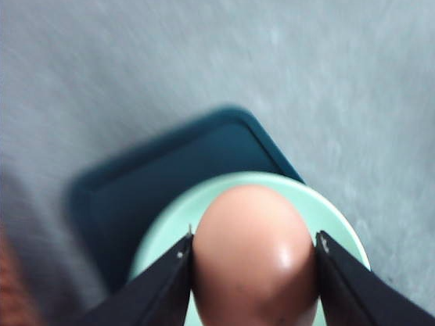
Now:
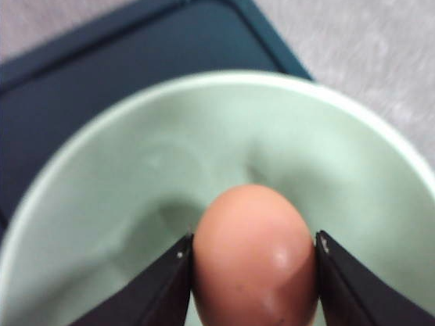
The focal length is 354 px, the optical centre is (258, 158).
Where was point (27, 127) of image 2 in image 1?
[124, 200]
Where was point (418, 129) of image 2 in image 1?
[361, 201]
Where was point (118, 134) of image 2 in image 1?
[192, 205]
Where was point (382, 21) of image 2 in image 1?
[338, 133]
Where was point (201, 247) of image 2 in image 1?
moved
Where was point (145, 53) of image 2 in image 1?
[193, 154]
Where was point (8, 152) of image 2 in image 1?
[112, 214]
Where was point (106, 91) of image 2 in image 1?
[170, 178]
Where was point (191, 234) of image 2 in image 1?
on the gripper
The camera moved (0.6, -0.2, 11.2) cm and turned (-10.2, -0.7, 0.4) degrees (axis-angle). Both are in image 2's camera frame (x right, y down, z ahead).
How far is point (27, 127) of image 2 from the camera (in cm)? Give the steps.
In image 1: (124, 200)
Lens distortion: small
Corrected for the turn = (124, 200) rotated by (10.2, 0.7, -0.4) degrees = (130, 138)
Shift in x = 130 - 27 = 103 px
Pixels from centre = 130 - 258 = -128 px
Depth = (focal length * move right - pixels from centre * move ahead) / shift = (354 * 0.6 - (-128) * 11.2) / 103 = (212.4 - (-1433.6)) / 103 = 1646 / 103 = 16.0 cm
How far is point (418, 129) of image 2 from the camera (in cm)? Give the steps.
In image 1: (361, 201)
Lens distortion: small
Corrected for the turn = (361, 201) rotated by (10.2, 0.7, -0.4) degrees = (365, 137)
Shift in x = 365 - 418 = -53 px
Pixels from centre = 365 - 258 = 107 px
Depth = (focal length * move right - pixels from centre * move ahead) / shift = (354 * 0.6 - 107 * 11.2) / (-53) = (212.4 - 1198.4) / (-53) = -986 / (-53) = 18.6 cm
